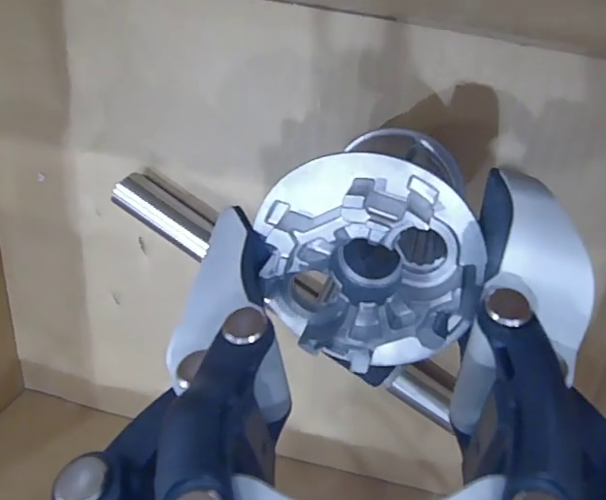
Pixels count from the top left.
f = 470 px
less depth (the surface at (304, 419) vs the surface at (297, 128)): The surface at (297, 128)
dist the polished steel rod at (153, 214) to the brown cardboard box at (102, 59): 63 mm
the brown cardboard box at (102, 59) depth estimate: 189 mm
